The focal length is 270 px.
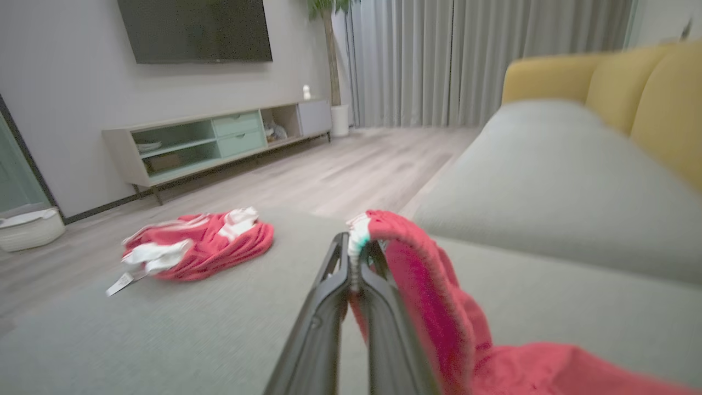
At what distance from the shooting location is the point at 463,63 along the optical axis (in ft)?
10.365

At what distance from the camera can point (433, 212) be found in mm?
573

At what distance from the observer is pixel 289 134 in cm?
285.4

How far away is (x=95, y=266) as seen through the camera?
120.9 centimetres

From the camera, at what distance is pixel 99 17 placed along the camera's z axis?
160.4cm

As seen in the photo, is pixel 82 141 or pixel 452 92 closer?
pixel 82 141

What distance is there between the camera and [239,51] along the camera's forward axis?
2.339 metres

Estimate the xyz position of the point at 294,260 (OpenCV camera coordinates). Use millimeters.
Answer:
(-80, 58, 377)

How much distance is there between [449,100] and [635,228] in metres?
3.440

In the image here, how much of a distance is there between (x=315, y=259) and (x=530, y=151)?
0.763 m

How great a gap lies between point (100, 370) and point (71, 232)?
6.447 ft

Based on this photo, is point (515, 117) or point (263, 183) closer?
point (515, 117)

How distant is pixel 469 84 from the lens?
10.554 ft

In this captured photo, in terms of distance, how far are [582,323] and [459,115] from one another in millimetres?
3664

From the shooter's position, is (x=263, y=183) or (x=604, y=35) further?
(x=604, y=35)

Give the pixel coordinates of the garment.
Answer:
(432, 296)

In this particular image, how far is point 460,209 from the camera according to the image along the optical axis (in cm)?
54.8

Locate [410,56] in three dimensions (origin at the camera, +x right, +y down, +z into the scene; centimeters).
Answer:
(75.5, -208.0, 342.3)
